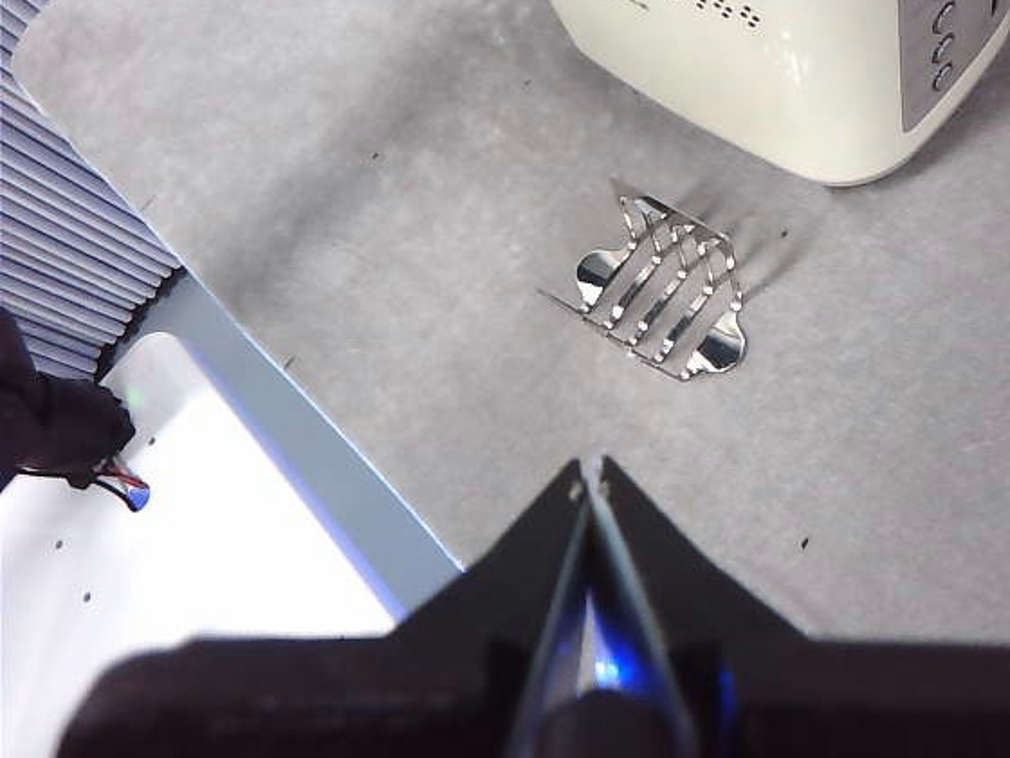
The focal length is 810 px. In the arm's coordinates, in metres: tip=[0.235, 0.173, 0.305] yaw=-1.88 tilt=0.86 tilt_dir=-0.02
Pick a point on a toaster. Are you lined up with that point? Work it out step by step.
Toaster: pixel (819, 27)
Going straight down, the gripper lands at: (779, 648)
Gap right in the picture ≈ 0.048 m
Gap up in the picture ≈ 0.212 m
Picture right, in the arm's axes = (cos(yaw), sin(yaw)) = (cos(-1.88), sin(-1.88)) = (-0.304, -0.953)
Picture up, in the arm's axes = (-sin(yaw), cos(yaw)) = (0.953, -0.304)
Move = gap right × picture right + gap up × picture up = 0.048 × (-0.304, -0.953) + 0.212 × (0.953, -0.304) = (0.187, -0.110) m
Target = tip + move = (0.235, 0.173) + (0.187, -0.110) = (0.422, 0.063) m
Distance to move = √(0.187² + (-0.110)²) = 0.217 m
Lined up (within 0.02 m)? 0.217 ≥ 0.02, so no
